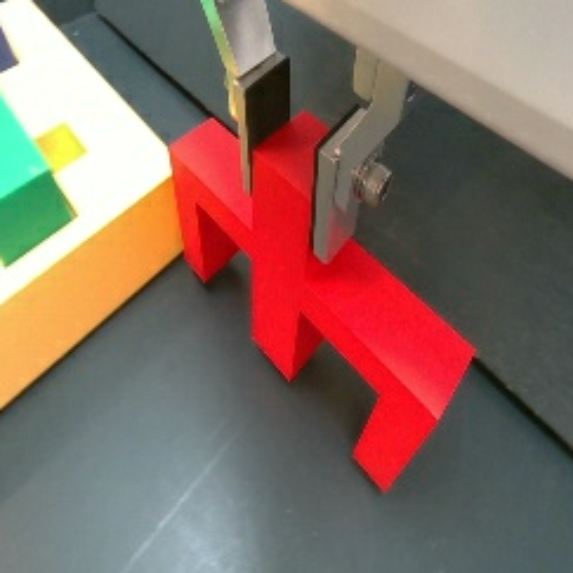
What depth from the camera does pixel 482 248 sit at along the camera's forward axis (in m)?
0.216

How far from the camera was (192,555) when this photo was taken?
0.173 m

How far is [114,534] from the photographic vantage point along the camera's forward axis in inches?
6.89

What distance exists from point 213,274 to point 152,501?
104 mm

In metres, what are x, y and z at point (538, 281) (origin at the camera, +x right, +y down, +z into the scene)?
(0.138, -0.002, 0.203)

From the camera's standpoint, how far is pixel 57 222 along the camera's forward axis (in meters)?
0.186

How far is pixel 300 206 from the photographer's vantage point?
0.136 meters

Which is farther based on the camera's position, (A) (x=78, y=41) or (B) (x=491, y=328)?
(A) (x=78, y=41)

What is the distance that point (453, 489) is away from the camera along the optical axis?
19.4cm

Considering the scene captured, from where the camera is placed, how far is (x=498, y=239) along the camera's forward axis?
21.1cm

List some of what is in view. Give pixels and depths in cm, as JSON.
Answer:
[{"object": "board", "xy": [86, 255], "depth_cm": 19.1}]

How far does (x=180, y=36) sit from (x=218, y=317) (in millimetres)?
218

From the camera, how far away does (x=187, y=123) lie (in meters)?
0.319

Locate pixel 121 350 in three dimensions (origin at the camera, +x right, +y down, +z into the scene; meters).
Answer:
(-0.100, 0.029, 0.219)

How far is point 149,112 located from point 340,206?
26.4 cm

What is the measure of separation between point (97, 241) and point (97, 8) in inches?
12.11

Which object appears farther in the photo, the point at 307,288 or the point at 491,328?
the point at 491,328

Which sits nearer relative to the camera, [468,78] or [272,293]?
[468,78]
